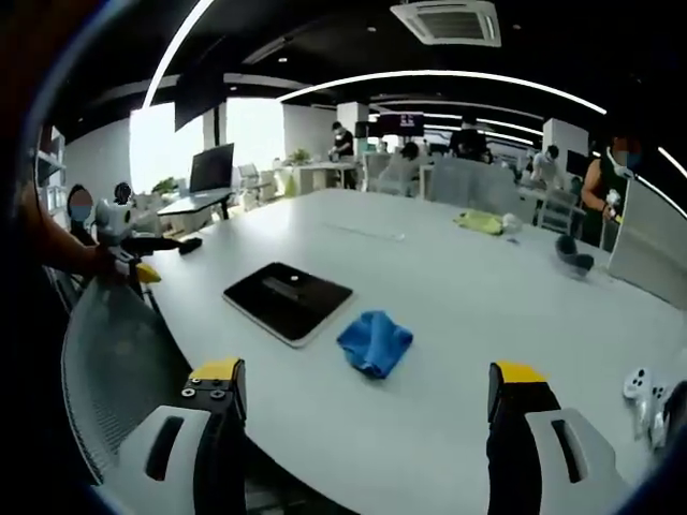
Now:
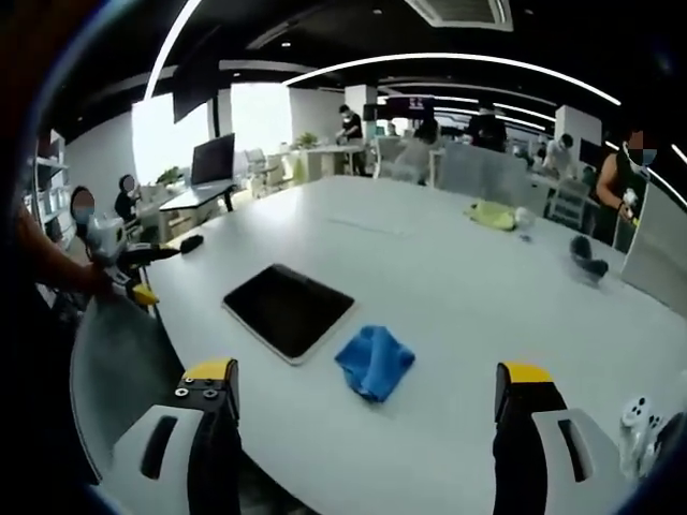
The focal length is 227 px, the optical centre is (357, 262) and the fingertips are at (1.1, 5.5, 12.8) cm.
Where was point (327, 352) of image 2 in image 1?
[329, 335]
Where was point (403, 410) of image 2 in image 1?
[403, 386]
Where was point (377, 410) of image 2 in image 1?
[378, 386]
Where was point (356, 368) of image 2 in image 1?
[357, 347]
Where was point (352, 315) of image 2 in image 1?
[351, 304]
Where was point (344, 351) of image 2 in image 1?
[344, 333]
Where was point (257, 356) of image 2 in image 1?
[259, 342]
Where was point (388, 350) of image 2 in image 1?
[388, 330]
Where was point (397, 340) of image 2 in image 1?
[395, 323]
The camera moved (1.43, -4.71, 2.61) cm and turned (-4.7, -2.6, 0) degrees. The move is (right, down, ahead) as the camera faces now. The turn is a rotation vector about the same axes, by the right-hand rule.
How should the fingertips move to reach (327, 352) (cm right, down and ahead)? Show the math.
Same point in image 1: (329, 335)
Lens distortion: too large to triangulate
Estimated depth ≈ 30.9 cm
Right of the camera ≈ -4.3 cm
Down from the camera ≈ 13.1 cm
Offset = (right, down, depth) - fingertips = (-4.3, 13.1, 30.9) - (1.1, 5.5, 12.8) = (-5.4, 7.6, 18.1) cm
If I closed now, would that point be between the fingertips? no
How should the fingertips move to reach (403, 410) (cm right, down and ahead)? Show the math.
Same point in image 1: (403, 386)
Lens distortion: too large to triangulate
Estimated depth ≈ 22.9 cm
Right of the camera ≈ 5.5 cm
Down from the camera ≈ 18.0 cm
Offset = (right, down, depth) - fingertips = (5.5, 18.0, 22.9) - (1.1, 5.5, 12.8) = (4.4, 12.5, 10.1) cm
If I closed now, would that point be between the fingertips? no
